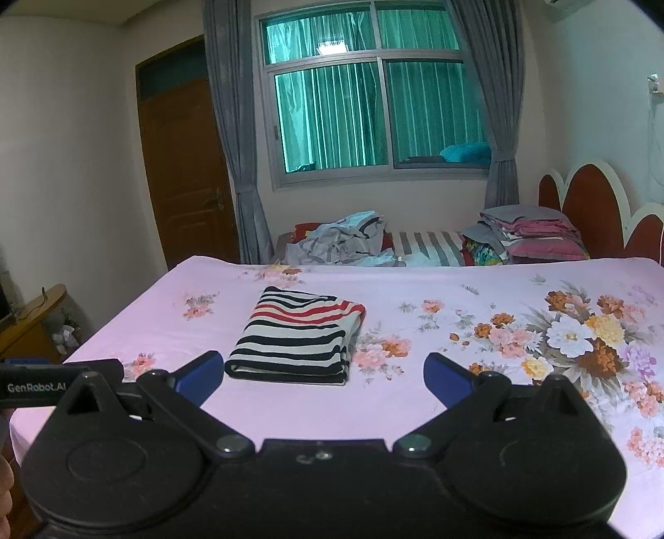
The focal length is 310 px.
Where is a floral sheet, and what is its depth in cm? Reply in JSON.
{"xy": [589, 321], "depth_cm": 52.2}
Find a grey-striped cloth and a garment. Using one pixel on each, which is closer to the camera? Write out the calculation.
Grey-striped cloth: at (441, 248), depth ~ 181.6 cm
Garment: at (296, 337), depth ~ 57.0 cm
Depths: 57.0 < 181.6
Closer: garment
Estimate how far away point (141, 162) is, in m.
2.155
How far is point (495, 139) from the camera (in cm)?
173.0
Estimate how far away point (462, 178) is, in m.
1.972
